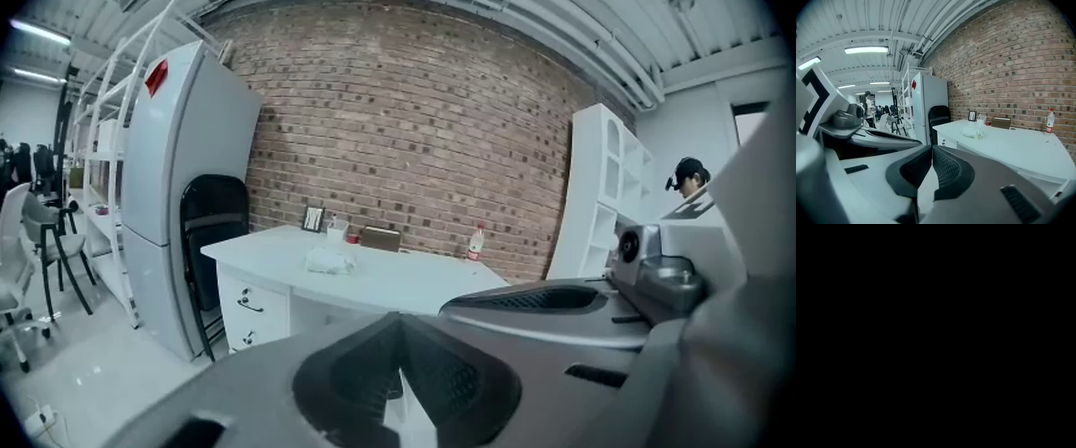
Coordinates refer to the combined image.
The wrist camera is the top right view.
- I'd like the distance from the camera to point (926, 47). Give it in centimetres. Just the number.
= 147.0
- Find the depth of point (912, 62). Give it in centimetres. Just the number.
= 227.8
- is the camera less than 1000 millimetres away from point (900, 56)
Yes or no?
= No
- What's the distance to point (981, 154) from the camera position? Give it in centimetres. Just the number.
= 34.5
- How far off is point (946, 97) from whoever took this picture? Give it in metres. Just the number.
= 1.318
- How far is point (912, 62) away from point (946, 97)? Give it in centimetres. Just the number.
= 211.5
